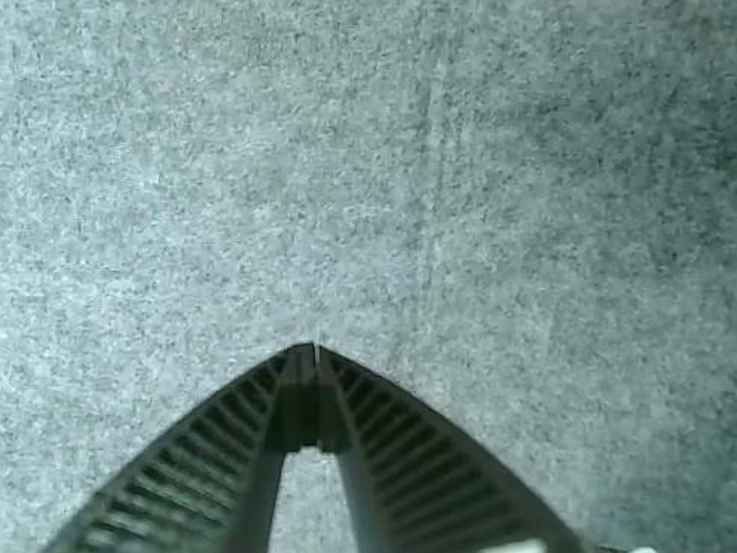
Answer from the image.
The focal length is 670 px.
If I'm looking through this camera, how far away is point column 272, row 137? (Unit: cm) around 25.1cm
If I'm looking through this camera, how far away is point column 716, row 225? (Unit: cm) around 22.5cm
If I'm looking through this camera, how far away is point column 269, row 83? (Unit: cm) around 24.9cm
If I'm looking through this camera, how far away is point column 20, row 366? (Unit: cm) around 28.6cm
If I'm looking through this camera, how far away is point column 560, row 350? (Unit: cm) around 23.9cm
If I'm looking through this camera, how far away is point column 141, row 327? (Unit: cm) around 27.2cm
